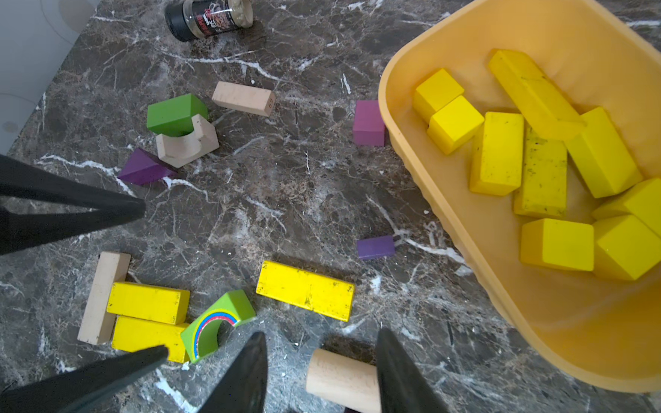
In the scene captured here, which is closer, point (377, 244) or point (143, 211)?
point (143, 211)

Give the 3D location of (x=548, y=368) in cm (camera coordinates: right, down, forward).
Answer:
(16.3, 11.3, 19.9)

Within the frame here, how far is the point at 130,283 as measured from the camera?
273 mm

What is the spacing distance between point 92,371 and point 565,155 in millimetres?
316

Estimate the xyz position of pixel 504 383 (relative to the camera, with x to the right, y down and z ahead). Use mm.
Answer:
(133, 126, 203)

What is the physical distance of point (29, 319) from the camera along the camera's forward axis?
0.300 metres

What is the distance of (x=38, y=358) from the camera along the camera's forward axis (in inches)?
11.27

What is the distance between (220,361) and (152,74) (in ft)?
1.191

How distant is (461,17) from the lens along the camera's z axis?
7.87 inches

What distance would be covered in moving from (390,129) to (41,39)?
626mm

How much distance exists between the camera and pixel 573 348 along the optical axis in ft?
0.589

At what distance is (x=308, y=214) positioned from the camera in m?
0.260

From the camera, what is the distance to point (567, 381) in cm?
19.6

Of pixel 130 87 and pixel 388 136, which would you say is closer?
pixel 388 136

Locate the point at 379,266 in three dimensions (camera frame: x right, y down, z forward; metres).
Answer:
(0.045, 0.051, 0.237)

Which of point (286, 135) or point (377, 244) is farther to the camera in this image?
point (286, 135)

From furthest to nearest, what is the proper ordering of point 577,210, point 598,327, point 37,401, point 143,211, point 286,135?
point 286,135 → point 577,210 → point 598,327 → point 143,211 → point 37,401

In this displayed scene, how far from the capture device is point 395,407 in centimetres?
7.6

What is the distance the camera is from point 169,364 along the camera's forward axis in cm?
25.6

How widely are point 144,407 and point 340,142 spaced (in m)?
0.322

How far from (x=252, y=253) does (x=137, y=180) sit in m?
0.173

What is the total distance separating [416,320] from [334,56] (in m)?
0.274

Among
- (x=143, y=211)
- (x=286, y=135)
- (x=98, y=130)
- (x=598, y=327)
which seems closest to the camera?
(x=143, y=211)
